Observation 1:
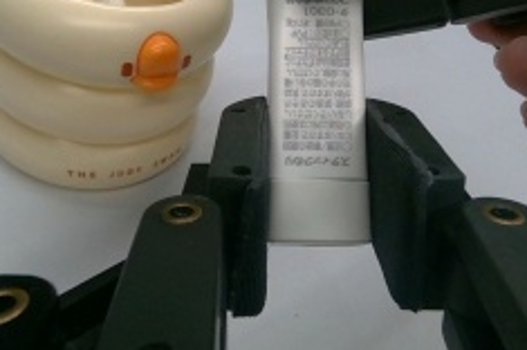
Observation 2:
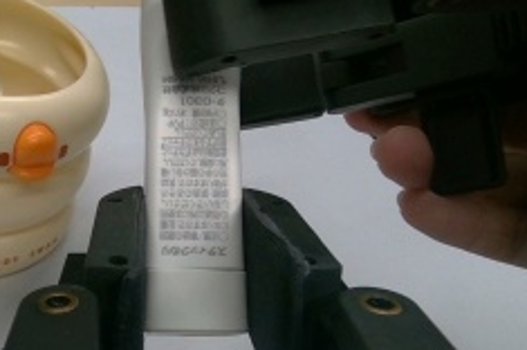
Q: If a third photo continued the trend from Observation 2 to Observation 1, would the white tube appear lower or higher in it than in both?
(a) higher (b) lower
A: a
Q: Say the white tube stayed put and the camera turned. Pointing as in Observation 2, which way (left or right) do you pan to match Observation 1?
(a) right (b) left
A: b
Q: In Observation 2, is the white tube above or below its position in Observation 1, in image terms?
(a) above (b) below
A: b
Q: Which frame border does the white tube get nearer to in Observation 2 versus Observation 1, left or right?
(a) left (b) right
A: a
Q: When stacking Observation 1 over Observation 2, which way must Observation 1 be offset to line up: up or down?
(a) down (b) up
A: a
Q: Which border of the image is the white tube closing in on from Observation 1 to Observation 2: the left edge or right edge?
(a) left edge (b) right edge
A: a
